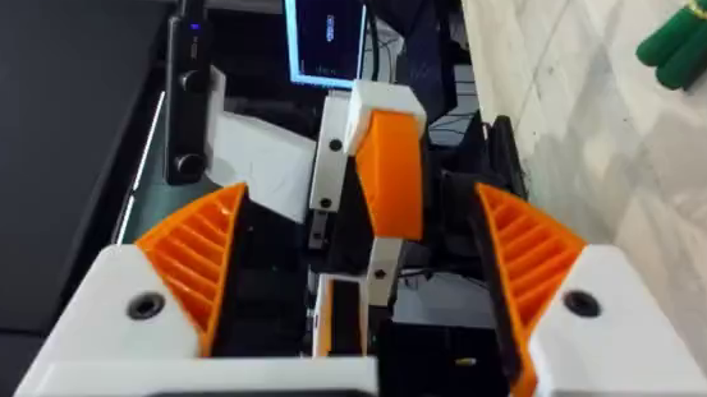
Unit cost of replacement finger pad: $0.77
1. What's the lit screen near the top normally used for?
Displaying information from a computer or device.
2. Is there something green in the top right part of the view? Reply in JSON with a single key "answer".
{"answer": "yes"}
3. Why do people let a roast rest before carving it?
Resting lets the juices redistribute so less runs out when the meat is cut.
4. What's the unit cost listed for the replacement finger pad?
The listed unit cost is $0.77.
5. How far off is the lit monitor located at [327, 27] from whoever took this picture in m? Roughly is fine. Format: JSON
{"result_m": 2.2}
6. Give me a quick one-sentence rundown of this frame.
A white and orange gripper is open in front of a cluttered area with another white and orange mechanism, dark equipment, a lit screen and a pale wooden surface on the right.
7. From where this photo was taken, how far away is point [83, 5] in m? Roughly is fine. Format: JSON
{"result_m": 3.2}
